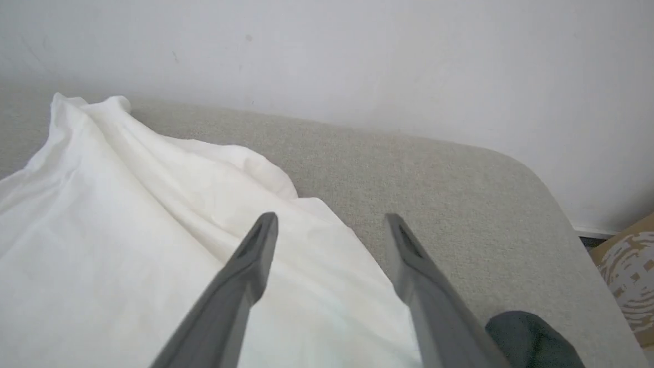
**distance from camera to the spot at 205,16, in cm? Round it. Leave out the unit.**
39

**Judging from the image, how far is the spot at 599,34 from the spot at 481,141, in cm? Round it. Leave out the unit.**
22

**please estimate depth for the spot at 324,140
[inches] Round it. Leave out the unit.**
14

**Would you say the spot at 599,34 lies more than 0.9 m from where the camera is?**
nope

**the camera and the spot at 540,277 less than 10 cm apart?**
nope

